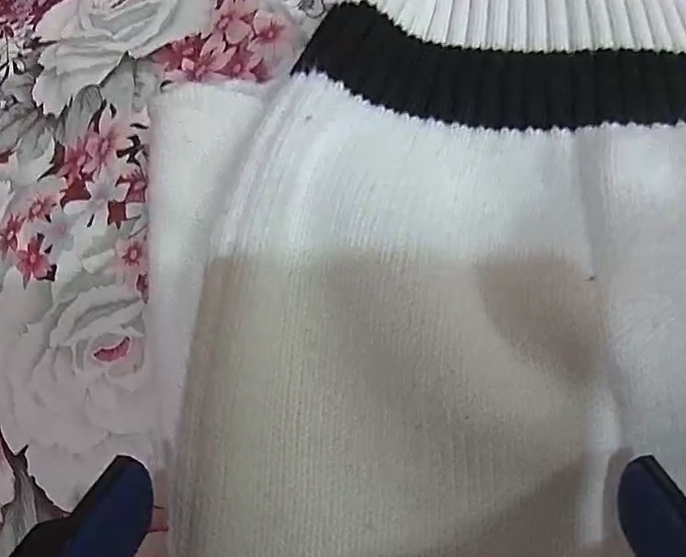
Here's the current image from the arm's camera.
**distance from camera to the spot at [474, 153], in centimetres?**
The spot at [474, 153] sits about 14 centimetres away.

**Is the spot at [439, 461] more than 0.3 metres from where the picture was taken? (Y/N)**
N

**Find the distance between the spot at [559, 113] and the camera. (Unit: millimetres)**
Depth: 139 millimetres.

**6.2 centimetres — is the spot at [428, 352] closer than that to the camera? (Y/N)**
N

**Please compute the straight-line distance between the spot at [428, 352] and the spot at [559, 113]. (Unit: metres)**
Looks like 0.07 metres.

